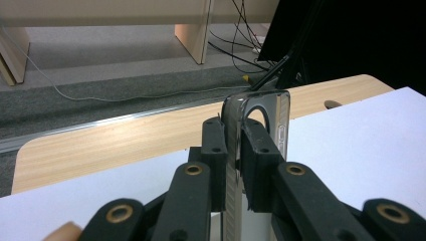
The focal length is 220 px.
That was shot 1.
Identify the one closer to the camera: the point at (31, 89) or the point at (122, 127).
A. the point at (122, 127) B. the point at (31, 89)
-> A.
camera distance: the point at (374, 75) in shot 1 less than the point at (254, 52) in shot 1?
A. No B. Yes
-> B.
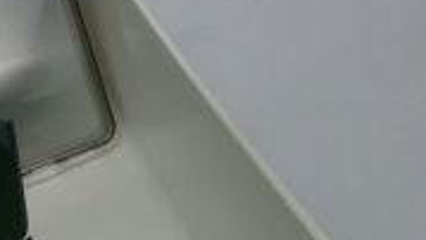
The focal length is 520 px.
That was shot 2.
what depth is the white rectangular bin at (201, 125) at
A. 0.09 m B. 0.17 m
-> B.
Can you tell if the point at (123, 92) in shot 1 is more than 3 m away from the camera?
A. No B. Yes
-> A.
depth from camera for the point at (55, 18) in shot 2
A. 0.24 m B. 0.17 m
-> A.
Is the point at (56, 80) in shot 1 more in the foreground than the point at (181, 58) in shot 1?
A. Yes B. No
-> A.
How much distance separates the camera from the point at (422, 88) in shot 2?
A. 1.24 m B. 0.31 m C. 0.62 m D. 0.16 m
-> B.
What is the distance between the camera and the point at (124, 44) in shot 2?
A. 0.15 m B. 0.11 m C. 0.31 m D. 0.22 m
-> D.
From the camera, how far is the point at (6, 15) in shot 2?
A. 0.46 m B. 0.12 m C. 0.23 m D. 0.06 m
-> C.
